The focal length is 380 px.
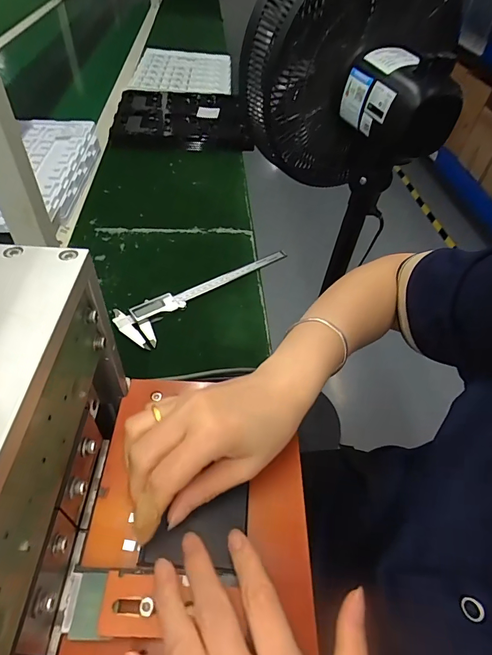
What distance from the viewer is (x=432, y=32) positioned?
23.61 inches

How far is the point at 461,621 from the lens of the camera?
21.7cm

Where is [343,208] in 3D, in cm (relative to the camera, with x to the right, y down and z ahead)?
(18.6, -22.6, 73.2)

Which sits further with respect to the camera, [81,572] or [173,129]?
[173,129]

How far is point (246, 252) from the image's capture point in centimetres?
62.8

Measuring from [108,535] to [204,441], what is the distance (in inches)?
3.57

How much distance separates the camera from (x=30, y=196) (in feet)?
1.557

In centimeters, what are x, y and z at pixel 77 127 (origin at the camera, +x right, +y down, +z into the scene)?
(-34.1, -40.7, 78.1)

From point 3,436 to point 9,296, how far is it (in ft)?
0.240

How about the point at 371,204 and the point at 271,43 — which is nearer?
the point at 271,43

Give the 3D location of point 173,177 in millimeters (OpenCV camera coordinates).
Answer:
(-146, -300, 767)

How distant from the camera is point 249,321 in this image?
52.0 cm

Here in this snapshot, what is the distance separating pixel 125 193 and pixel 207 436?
2.064 ft

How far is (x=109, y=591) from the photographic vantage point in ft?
0.698

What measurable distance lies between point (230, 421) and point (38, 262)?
139 mm

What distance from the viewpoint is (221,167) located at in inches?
31.98

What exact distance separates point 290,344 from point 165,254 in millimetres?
363

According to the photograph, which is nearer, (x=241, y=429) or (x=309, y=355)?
(x=241, y=429)

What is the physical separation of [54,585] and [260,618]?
0.119 m

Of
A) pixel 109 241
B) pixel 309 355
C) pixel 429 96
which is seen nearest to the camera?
pixel 309 355

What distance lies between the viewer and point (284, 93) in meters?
0.579

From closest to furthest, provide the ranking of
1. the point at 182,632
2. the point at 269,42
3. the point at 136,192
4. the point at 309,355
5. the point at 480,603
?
the point at 182,632
the point at 480,603
the point at 309,355
the point at 269,42
the point at 136,192

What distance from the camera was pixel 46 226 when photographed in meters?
0.513
